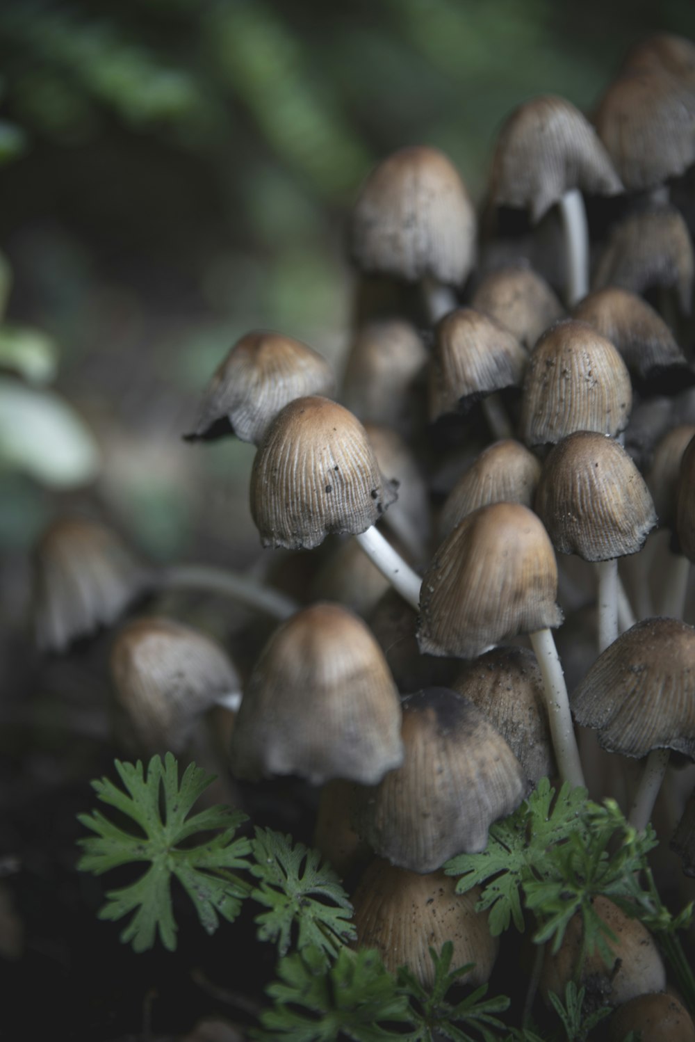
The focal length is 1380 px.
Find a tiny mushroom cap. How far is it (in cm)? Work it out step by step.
Pixel: (440, 786)
Opposite edges: (397, 863), (479, 711)
Size in the image = sqrt((479 - 397)^2 + (863 - 711)^2) = 173 px
True size: about 2.8 cm
Distance from the camera = focal length * true size / size in the image = 1380 * 2.8 / 173 = 22.3 cm
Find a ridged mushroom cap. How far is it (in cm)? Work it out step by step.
Pixel: (318, 703)
Opposite edges: (293, 772), (352, 614)
Size in the image = sqrt((352 - 293)^2 + (772 - 614)^2) = 169 px
True size: about 2.6 cm
Distance from the camera = focal length * true size / size in the image = 1380 * 2.6 / 169 = 21.2 cm
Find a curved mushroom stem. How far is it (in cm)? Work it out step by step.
Pixel: (558, 707)
Opposite edges: (541, 629), (575, 786)
Size in the image = sqrt((575 - 541)^2 + (786 - 629)^2) = 161 px
True size: about 2.8 cm
Distance from the camera = focal length * true size / size in the image = 1380 * 2.8 / 161 = 24.0 cm
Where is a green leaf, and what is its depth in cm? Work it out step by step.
Pixel: (165, 851)
Opposite edges: (137, 761), (208, 931)
Size in the image = sqrt((208 - 137)^2 + (931 - 761)^2) = 184 px
True size: about 3.1 cm
Distance from the camera = focal length * true size / size in the image = 1380 * 3.1 / 184 = 23.2 cm
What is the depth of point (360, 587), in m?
0.285
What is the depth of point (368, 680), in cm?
21.5
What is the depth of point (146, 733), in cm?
27.7
